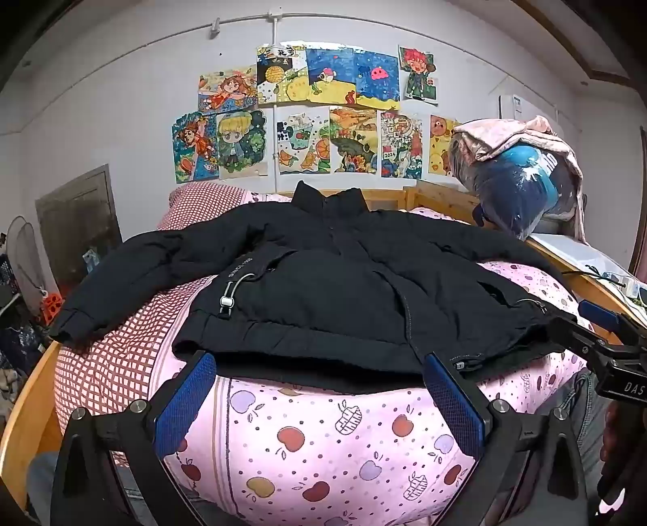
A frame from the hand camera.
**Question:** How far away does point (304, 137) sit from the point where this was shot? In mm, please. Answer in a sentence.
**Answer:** From where the picture was taken, point (304, 137) is about 1112 mm away.

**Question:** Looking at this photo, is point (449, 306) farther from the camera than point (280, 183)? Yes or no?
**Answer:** no

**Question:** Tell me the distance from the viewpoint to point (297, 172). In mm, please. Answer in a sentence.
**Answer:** Point (297, 172) sits 1198 mm from the camera.

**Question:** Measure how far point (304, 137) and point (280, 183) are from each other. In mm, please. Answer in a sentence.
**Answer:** Taking depth into account, point (304, 137) and point (280, 183) are 273 mm apart.

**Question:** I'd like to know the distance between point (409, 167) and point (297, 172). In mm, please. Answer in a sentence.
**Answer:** Going straight from point (409, 167) to point (297, 172) covers 621 mm.

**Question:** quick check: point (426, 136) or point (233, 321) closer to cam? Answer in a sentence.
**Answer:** Measured from the camera, the closer of point (426, 136) and point (233, 321) is point (233, 321).

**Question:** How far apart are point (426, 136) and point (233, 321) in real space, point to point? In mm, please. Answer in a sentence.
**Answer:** The direct distance between point (426, 136) and point (233, 321) works out to 1437 mm.

